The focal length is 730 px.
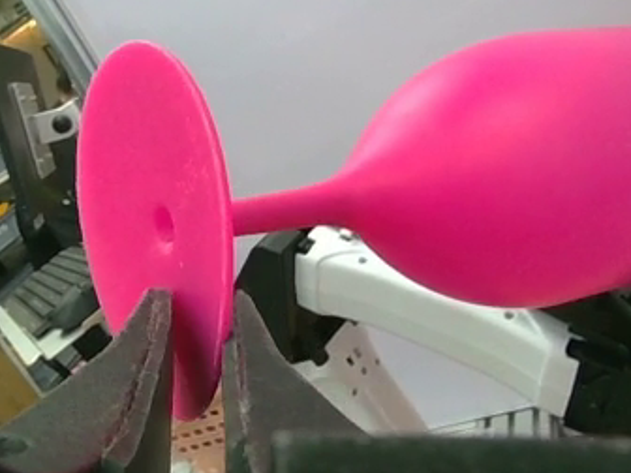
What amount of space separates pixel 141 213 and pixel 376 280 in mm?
312

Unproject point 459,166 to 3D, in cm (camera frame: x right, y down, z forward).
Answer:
(3.1, -1.6, 16.6)

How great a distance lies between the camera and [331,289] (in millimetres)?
474

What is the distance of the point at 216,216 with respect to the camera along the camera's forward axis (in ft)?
0.40

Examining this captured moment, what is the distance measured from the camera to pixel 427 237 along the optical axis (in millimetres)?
168

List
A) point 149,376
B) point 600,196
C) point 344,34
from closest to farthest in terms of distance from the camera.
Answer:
1. point 149,376
2. point 600,196
3. point 344,34

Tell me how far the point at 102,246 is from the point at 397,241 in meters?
0.07

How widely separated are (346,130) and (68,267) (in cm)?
48.7

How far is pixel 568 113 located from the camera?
17.3 centimetres

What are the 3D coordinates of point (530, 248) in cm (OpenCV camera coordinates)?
(4.9, 0.3, 17.5)

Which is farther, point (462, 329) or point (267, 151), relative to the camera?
point (267, 151)

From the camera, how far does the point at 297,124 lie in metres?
0.82

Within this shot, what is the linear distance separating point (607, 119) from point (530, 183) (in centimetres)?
2.7

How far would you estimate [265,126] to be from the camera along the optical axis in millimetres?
833

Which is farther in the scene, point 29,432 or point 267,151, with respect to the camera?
point 267,151

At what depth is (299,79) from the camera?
799mm

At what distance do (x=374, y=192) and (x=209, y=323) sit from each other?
0.176ft

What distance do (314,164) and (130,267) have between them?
688mm

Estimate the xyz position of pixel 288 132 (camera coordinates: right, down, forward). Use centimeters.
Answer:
(-3.2, -11.9, 83.1)

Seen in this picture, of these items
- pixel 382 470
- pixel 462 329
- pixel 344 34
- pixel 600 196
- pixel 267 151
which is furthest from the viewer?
pixel 267 151

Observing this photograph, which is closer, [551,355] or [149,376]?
[149,376]

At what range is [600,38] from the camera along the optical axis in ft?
0.64

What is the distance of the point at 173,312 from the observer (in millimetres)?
139
